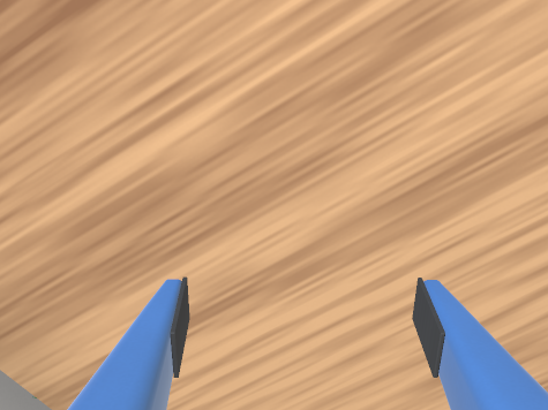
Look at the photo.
The estimated depth of the spot at (211, 233) from the camera is 7.1 inches.
The distance between the lens and the spot at (270, 267) is 7.4 inches.
The actual distance between the spot at (270, 267) and the spot at (42, 152) is close to 2.9 inches.
Looking through the camera, the spot at (42, 152) is about 6.6 inches away.
